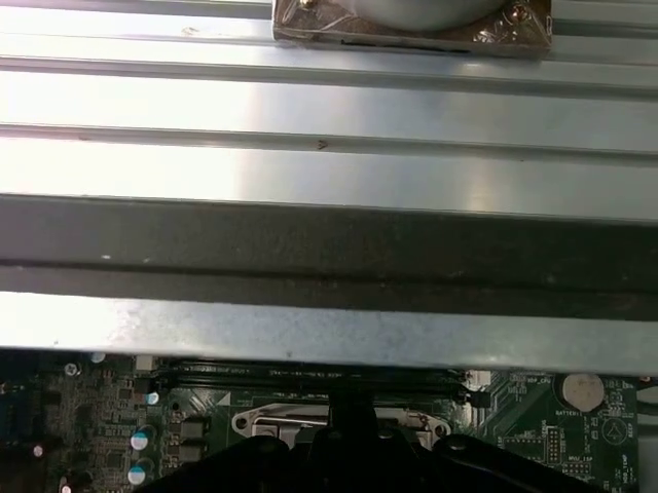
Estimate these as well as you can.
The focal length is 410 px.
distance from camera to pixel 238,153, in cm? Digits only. 23.1
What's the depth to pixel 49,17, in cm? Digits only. 23.5
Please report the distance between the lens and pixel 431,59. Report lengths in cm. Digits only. 23.5
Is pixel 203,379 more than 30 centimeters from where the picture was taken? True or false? false
